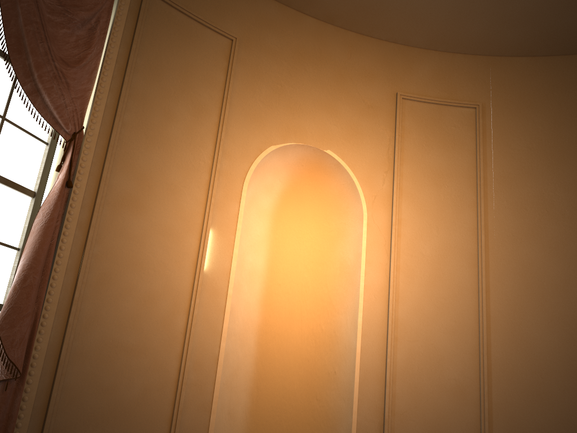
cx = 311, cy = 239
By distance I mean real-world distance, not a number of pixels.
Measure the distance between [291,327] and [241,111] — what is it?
1.60 m

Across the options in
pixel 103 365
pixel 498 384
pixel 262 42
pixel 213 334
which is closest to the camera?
pixel 103 365

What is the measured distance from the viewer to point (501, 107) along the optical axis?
161 inches

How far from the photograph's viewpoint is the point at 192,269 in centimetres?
304

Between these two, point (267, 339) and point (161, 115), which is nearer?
point (161, 115)

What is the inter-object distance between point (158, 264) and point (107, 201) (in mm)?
454

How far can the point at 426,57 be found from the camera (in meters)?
4.21

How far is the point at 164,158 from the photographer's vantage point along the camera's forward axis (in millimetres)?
3063

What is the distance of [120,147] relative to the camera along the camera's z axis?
2883 mm

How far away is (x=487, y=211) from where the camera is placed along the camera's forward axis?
3.82 meters

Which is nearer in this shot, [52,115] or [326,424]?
[52,115]

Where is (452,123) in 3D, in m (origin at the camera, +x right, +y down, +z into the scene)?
(1.14, -0.94, 4.05)

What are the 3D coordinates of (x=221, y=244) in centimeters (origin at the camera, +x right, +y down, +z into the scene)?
(-58, 3, 318)

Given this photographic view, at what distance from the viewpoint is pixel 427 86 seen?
413 centimetres

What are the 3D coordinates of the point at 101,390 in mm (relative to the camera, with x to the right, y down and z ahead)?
(-1089, 782, 2594)

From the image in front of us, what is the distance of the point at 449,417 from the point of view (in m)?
3.37

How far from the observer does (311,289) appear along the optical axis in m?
3.82

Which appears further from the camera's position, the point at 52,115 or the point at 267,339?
the point at 267,339

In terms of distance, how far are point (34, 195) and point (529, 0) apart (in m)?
3.57

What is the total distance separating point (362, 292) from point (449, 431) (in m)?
1.08

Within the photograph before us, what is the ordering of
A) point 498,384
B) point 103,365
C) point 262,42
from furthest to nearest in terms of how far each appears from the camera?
point 262,42 > point 498,384 > point 103,365

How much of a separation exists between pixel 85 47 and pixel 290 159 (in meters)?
1.56

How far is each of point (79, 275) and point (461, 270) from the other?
2.55 meters
